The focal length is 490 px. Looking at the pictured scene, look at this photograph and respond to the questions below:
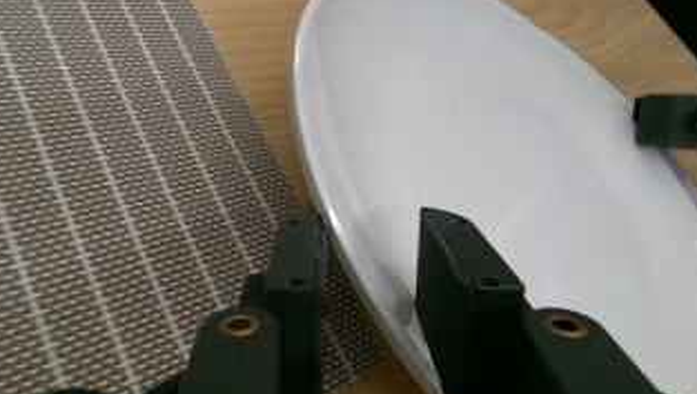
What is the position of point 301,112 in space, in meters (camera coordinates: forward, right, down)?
(0.112, -0.011, -0.019)

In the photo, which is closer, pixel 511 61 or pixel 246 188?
pixel 246 188

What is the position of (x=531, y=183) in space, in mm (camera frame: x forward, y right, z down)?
(192, 71, -5)

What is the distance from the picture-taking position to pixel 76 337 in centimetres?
10.2

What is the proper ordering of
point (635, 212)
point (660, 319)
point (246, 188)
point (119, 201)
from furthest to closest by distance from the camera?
point (635, 212) > point (660, 319) > point (246, 188) > point (119, 201)

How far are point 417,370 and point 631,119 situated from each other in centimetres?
19.8

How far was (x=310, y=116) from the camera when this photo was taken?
0.114m

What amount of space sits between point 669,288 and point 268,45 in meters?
0.187

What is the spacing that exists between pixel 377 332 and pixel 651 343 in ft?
0.366

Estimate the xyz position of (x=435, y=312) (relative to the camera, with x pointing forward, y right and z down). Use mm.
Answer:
(86, 15, 21)

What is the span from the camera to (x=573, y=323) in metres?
0.069

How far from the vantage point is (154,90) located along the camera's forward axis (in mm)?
147

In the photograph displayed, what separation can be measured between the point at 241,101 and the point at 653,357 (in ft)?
0.567

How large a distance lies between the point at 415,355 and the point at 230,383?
0.048 meters

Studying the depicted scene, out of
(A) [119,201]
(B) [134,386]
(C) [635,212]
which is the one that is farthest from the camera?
(C) [635,212]

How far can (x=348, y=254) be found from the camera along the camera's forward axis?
0.330 ft

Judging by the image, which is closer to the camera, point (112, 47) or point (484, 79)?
point (112, 47)

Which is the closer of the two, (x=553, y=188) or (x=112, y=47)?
(x=112, y=47)

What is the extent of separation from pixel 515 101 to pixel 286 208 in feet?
0.373

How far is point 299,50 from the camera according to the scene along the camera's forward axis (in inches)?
4.90

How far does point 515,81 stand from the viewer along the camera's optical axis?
20.9 centimetres

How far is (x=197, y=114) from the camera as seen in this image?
0.150 metres

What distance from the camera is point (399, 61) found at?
173mm
